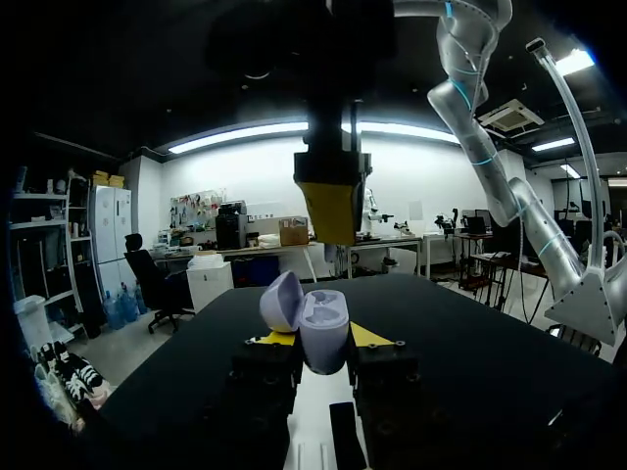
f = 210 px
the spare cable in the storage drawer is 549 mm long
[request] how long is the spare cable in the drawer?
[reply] 549 mm
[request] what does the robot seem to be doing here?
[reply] handling an earbud case
[request] Depth-wise, which is further back, the case seen at (315,328) or point (361,305)? Tell me briefly.
[reply] Farther: point (361,305)
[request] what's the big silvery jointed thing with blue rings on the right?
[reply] it's a robot arm.
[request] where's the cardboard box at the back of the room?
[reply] it's on the long table by the white wall.
